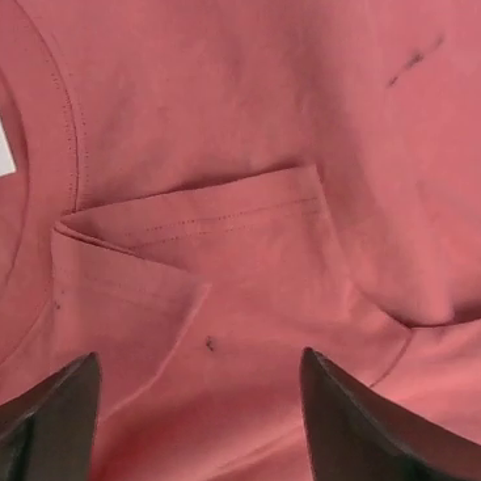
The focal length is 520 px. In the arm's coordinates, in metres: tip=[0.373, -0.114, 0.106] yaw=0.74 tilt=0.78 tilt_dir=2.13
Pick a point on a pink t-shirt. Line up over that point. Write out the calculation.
Pink t-shirt: pixel (363, 174)
Where the gripper would land: (166, 319)
Error right in the picture ≈ 0.093 m
Error up in the picture ≈ 0.066 m
Picture right, in the arm's axes = (cos(yaw), sin(yaw)) = (cos(0.74), sin(0.74)) = (0.738, 0.674)
Picture up, in the arm's axes = (-sin(yaw), cos(yaw)) = (-0.674, 0.738)
Move = error right * picture right + error up * picture up = 0.093 * (0.738, 0.674) + 0.066 * (-0.674, 0.738) = (0.024, 0.111) m
Goal = tip + move = (0.373, -0.114) + (0.024, 0.111) = (0.397, -0.003) m
Distance to move = sqrt(0.024^2 + 0.111^2) = 0.114 m
Lined up already (within 0.02 m)? 0.114 >= 0.02, so no
